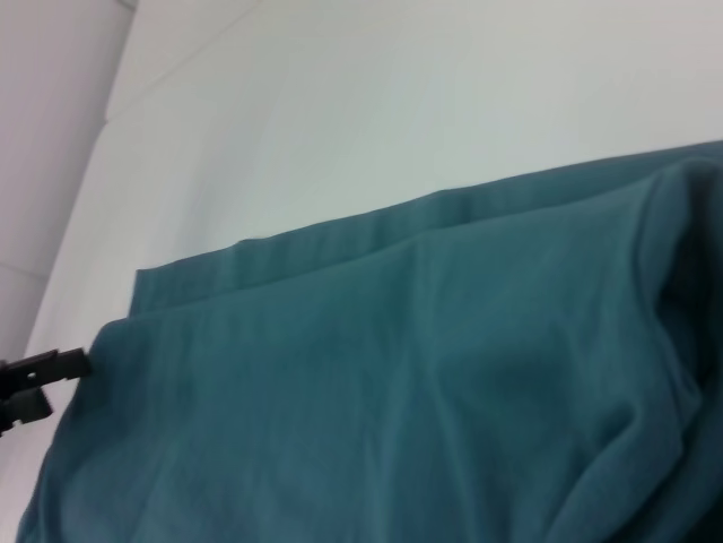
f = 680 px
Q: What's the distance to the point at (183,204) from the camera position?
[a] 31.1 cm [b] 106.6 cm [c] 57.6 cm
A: c
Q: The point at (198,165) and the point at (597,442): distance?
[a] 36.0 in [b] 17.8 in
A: b
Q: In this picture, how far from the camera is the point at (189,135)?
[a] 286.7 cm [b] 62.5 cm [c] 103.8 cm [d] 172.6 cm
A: b
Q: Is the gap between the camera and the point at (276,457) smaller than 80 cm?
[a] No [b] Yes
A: b
